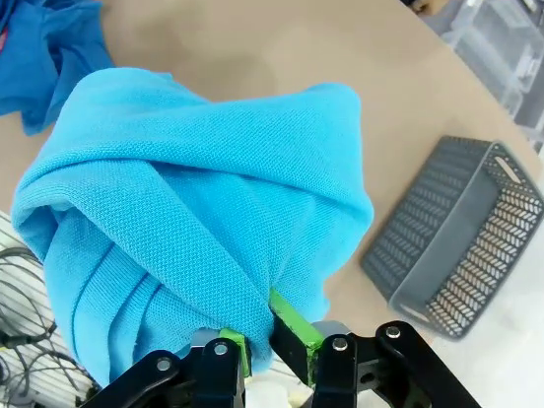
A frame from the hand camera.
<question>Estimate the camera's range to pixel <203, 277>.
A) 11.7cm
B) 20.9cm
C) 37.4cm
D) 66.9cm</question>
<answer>A)</answer>
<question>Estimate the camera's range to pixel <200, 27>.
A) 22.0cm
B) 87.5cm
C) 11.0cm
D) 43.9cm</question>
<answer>D)</answer>
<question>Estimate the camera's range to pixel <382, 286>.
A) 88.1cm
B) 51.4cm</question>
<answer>B)</answer>
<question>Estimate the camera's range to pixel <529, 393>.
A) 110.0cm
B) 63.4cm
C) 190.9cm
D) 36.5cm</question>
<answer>A)</answer>
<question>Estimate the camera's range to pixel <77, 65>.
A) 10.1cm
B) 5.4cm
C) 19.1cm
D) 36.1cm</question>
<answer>D)</answer>
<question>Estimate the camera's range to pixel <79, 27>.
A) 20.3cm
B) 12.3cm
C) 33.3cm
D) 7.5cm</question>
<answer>C)</answer>
